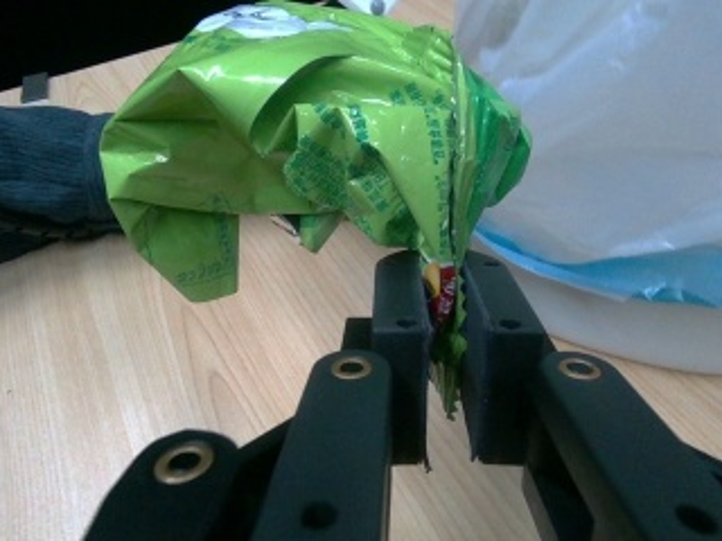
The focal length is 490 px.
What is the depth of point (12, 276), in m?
0.300
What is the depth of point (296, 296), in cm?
28.5
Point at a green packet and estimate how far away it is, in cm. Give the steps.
Pixel: (312, 113)
Opposite edges: (139, 88), (471, 231)
Size in the image = √((471 - 139)² + (231 - 88)²) = 361 px
Real size ≈ 6.8 cm
Depth = focal length · real size / size in the image = 490 · 6.8 / 361 = 9.2 cm
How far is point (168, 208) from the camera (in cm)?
11.5
